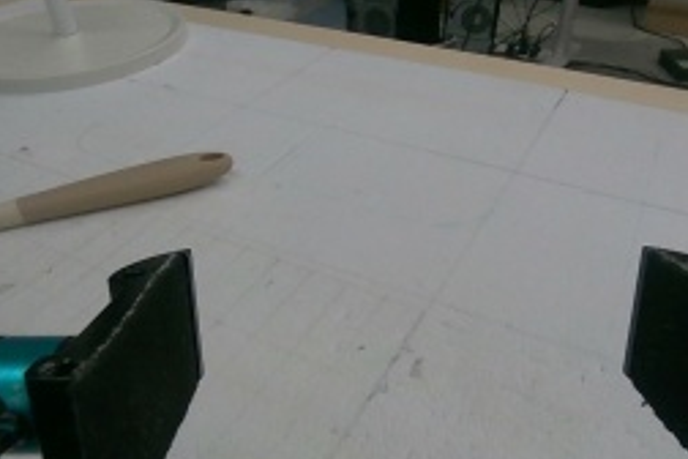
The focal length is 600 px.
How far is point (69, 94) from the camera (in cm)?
45.8
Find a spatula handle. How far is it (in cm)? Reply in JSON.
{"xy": [176, 173], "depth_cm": 33.5}
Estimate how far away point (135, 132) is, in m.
0.407
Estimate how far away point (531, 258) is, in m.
0.293
